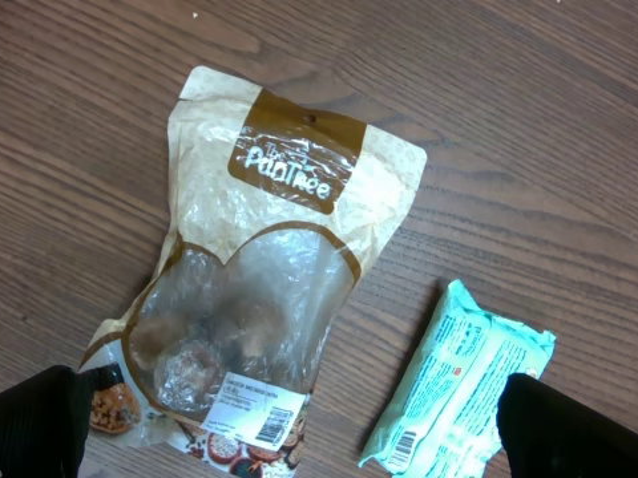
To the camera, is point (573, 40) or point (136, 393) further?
point (573, 40)

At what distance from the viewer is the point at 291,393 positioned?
0.789 ft

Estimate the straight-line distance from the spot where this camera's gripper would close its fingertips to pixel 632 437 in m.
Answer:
0.06

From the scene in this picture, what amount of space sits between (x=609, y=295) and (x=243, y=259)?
249mm

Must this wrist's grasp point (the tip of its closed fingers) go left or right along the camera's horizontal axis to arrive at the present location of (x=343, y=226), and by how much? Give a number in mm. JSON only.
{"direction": "right", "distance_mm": 22}

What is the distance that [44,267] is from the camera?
0.821 ft

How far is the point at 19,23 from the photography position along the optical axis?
0.25m

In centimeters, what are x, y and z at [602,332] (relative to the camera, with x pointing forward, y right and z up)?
(30.4, 19.2, -6.4)

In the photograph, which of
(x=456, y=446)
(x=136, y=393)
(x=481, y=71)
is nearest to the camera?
(x=136, y=393)

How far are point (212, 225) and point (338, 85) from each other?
0.12 meters

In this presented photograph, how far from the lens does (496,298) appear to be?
29.3 cm

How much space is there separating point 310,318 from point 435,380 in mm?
85

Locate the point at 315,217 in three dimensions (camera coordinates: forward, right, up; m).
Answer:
(0.258, -0.002, 0.013)

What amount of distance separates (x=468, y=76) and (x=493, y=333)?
0.17 m

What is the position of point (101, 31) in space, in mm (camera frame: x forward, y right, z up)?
(254, -133, 127)

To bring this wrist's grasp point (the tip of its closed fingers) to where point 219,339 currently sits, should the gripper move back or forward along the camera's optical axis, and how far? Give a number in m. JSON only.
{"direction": "forward", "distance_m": 0.134}

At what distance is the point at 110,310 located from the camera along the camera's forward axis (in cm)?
25.6

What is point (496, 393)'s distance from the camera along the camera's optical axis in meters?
0.27

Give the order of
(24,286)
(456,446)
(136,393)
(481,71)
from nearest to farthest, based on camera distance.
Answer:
(136,393) < (24,286) < (456,446) < (481,71)

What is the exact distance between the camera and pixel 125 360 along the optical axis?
0.22m

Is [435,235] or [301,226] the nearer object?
[301,226]

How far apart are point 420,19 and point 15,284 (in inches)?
11.98

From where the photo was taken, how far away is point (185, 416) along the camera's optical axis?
0.735 feet

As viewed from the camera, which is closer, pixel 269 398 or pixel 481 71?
pixel 269 398

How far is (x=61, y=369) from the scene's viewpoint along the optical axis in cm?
8.7

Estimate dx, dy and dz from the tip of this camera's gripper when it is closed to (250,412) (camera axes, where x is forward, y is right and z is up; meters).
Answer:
(0.138, -0.030, -0.061)

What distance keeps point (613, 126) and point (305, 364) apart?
0.855 ft
